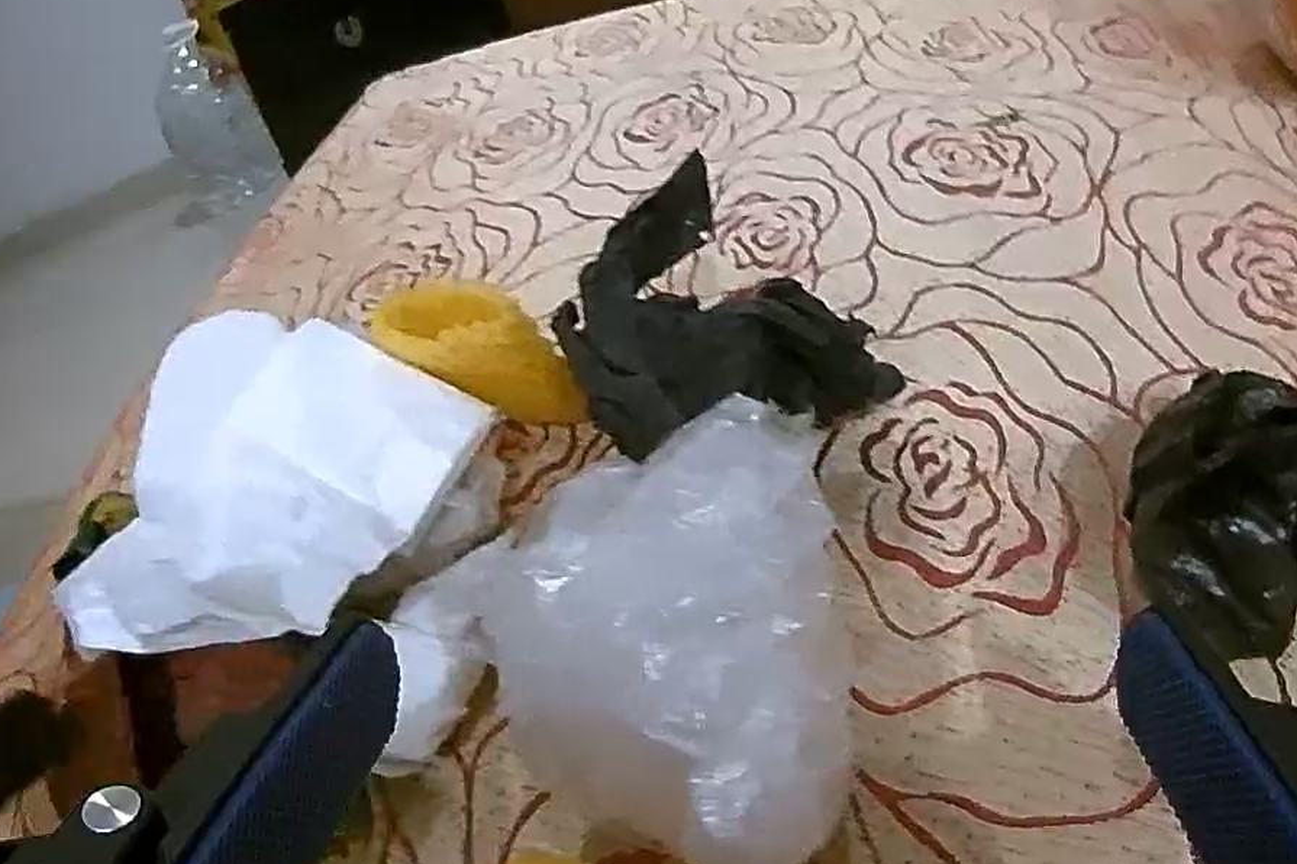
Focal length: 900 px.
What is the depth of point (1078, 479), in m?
0.221
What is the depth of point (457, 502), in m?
0.216
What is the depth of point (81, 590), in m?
0.155
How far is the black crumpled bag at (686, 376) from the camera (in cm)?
22.9
